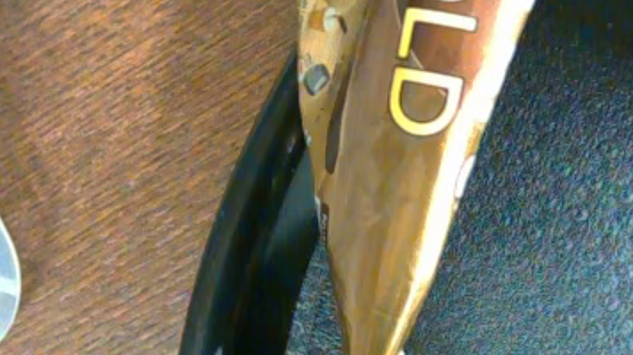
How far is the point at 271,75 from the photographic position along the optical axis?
125 millimetres

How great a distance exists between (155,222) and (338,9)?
0.243ft

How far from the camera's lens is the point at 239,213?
105mm

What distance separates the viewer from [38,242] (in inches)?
5.55

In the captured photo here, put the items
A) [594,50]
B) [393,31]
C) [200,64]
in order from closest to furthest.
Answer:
[393,31] < [594,50] < [200,64]

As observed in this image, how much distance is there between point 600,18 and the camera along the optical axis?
106mm

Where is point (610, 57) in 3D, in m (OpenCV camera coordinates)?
(0.056, -0.023, 0.106)

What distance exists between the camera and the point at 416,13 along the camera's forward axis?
0.070 m

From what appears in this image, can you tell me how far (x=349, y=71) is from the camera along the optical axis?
0.079 metres

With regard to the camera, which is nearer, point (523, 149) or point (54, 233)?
point (523, 149)

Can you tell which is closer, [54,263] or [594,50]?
[594,50]

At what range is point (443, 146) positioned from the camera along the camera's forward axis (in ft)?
0.233

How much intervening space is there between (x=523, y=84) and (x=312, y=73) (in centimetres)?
4.8

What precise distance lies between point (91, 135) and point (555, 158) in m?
0.101

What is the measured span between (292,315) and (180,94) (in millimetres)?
54

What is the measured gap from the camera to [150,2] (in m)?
0.130

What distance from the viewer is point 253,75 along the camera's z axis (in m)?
0.126

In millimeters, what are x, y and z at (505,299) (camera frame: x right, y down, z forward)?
(39, 25, 114)

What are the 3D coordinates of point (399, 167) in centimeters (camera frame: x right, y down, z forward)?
(1.1, -0.1, 7.2)

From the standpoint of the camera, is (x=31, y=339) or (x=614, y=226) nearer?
(x=614, y=226)

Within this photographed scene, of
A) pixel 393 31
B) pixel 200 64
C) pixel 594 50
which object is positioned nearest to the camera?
pixel 393 31
